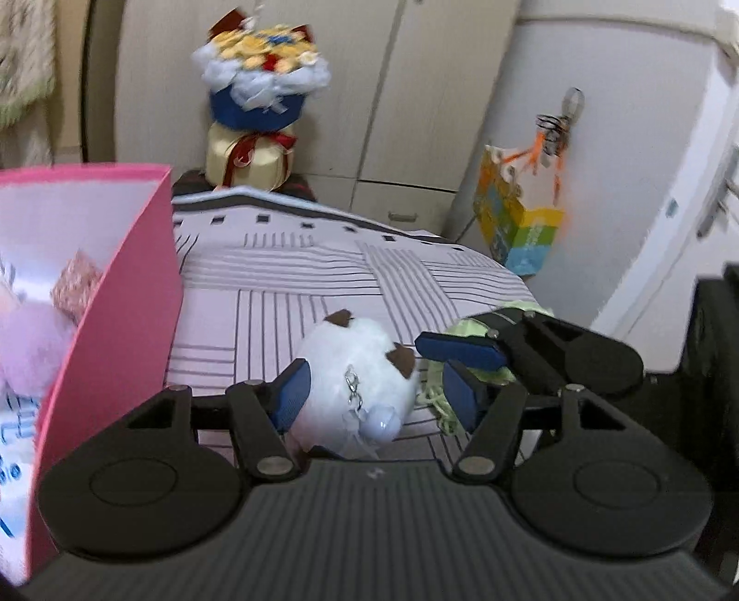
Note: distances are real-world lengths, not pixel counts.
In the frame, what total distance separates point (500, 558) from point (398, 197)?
1.060 meters

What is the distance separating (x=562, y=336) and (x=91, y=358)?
216 millimetres

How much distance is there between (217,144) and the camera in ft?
2.033

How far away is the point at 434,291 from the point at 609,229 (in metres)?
0.452

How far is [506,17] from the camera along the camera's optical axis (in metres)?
0.724

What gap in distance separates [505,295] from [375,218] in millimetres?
735

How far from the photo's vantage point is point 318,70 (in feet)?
1.812

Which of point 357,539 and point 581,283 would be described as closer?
point 357,539

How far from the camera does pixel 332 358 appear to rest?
170 mm

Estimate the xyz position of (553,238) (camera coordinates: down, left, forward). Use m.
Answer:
(-0.101, -0.388, 0.667)

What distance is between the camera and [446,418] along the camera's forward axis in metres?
0.217

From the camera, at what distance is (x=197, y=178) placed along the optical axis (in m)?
0.718

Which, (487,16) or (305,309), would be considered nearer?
(305,309)

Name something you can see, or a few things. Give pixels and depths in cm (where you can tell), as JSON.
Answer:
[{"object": "flower bouquet", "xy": [259, 60], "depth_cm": 47.9}, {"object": "striped tablecloth", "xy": [287, 277], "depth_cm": 30.9}, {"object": "white plush toy", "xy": [355, 383], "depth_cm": 16.3}, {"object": "open pink box", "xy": [115, 323], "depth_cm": 11.4}, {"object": "colourful paper bag", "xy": [517, 230], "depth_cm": 64.6}, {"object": "green yarn ball", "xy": [467, 329]}]

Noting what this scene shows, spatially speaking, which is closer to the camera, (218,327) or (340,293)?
(218,327)

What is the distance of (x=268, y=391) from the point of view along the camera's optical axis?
0.110 m

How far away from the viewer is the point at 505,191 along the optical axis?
66.7 cm

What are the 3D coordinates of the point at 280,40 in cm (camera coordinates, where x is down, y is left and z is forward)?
(-45.4, 17.1, 50.6)
